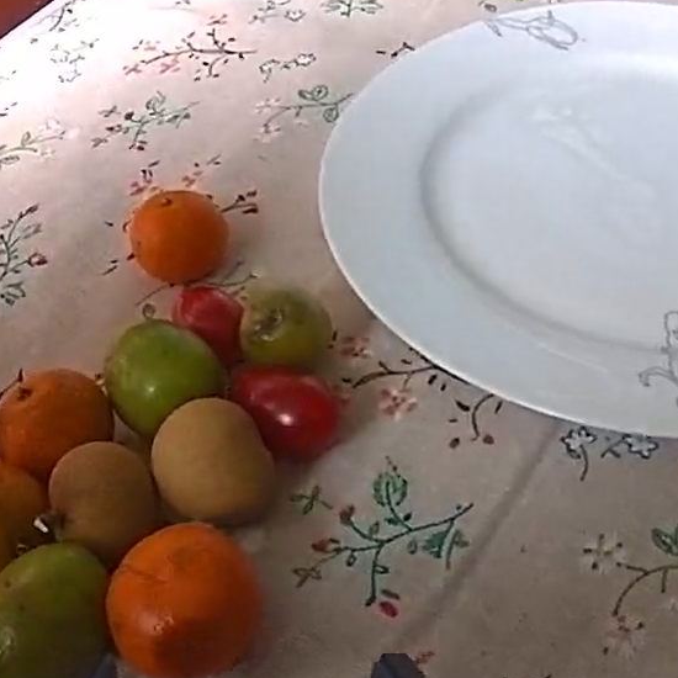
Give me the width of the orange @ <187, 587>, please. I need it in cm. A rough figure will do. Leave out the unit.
3
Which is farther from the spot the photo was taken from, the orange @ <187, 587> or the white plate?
white plate
